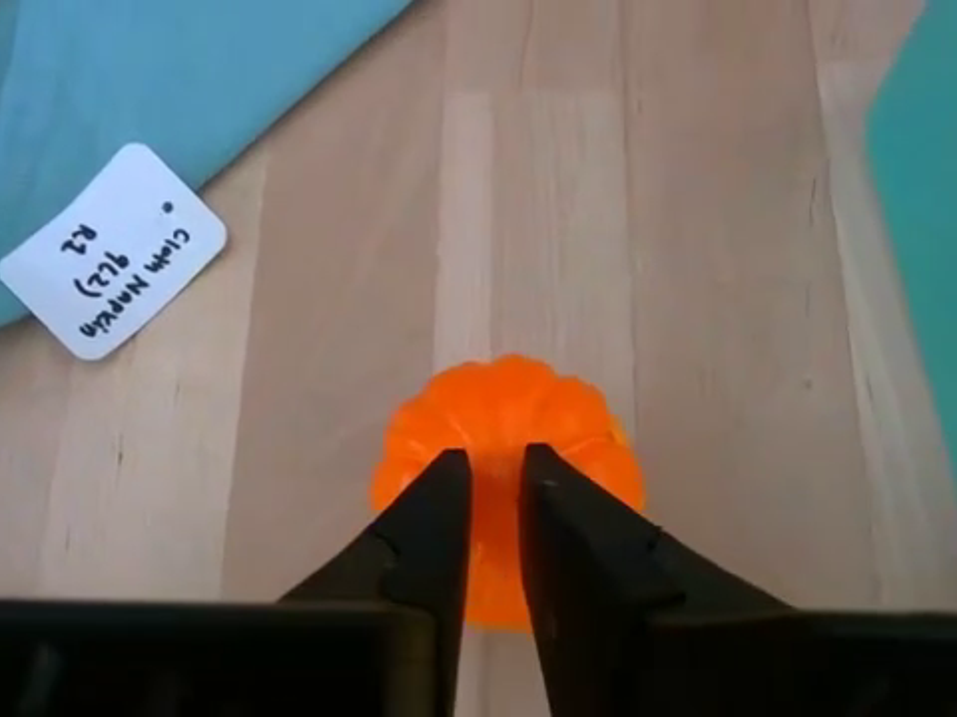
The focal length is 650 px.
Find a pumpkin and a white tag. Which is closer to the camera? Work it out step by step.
Pumpkin: pixel (495, 407), depth ~ 11.8 cm
White tag: pixel (96, 271), depth ~ 16.2 cm
Comparison: 11.8 < 16.2
Answer: pumpkin
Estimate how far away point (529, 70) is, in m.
0.169
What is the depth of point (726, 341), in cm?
14.7
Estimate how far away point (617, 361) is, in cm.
14.8
